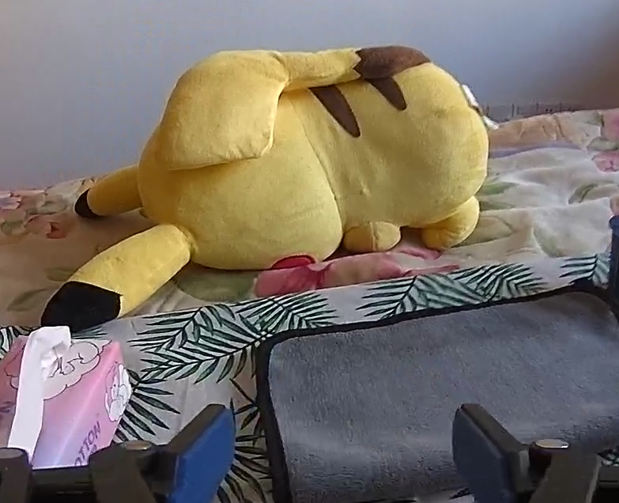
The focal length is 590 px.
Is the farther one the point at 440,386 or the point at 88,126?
the point at 88,126

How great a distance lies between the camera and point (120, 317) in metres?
0.528

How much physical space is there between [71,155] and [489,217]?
132.3 centimetres

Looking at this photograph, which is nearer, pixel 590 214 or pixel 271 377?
pixel 271 377

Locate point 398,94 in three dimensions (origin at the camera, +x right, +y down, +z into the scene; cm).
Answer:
(9.5, -17.0, 61.5)

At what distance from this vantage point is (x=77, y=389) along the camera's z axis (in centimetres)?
35.1

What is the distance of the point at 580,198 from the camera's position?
0.753m

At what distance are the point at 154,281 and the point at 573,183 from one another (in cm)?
58.5

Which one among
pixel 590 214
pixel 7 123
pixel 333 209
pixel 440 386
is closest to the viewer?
pixel 440 386

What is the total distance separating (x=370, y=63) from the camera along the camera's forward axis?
0.613 metres

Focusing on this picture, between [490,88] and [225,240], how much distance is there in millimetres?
1327

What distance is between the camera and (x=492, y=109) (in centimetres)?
168.9

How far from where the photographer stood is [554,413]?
0.351 metres

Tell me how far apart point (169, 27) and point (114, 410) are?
134.1 cm

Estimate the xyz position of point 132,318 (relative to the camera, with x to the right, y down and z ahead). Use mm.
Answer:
(-164, 60, 526)

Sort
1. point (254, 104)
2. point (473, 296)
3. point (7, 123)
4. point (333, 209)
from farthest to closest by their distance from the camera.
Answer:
point (7, 123), point (333, 209), point (254, 104), point (473, 296)

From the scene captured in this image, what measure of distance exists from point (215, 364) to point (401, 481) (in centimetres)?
19.1

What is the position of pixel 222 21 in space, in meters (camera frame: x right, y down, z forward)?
(-0.241, -0.622, 1.502)

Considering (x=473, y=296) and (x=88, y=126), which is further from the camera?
(x=88, y=126)

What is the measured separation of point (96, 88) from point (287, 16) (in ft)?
1.860

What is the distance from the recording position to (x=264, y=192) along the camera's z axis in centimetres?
58.2

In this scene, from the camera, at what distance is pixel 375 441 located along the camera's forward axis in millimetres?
346

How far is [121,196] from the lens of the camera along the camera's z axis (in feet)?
2.351
